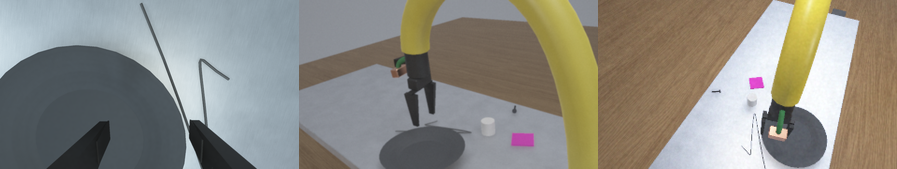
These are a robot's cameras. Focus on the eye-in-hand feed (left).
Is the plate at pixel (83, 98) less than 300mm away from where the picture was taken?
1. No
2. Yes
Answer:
2. Yes
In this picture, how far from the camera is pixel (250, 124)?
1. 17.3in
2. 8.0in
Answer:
2. 8.0in
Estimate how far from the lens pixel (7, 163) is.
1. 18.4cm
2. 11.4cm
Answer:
1. 18.4cm
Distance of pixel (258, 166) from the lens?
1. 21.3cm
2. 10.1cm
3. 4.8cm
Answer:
1. 21.3cm
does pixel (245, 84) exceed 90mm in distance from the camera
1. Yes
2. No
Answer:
1. Yes
